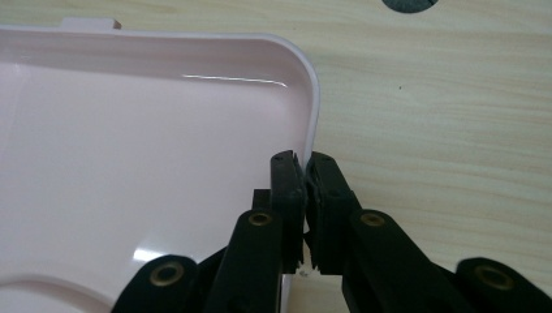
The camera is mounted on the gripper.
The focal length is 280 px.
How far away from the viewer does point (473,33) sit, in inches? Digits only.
8.4
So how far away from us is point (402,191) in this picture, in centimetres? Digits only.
20.7
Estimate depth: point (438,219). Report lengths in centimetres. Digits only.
19.9
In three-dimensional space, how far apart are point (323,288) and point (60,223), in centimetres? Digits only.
18.1
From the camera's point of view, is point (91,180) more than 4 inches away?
yes
